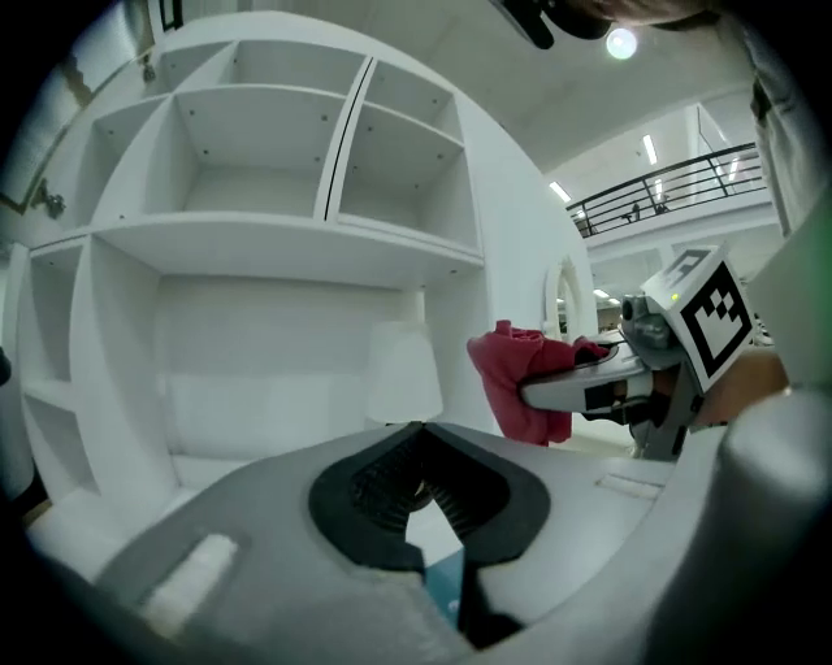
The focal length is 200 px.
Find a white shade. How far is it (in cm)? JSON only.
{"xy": [403, 379], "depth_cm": 32.3}
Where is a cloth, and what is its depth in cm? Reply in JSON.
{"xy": [507, 356], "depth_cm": 15.2}
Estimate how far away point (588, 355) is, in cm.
13.5
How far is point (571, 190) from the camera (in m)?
3.721
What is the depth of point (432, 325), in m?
0.526
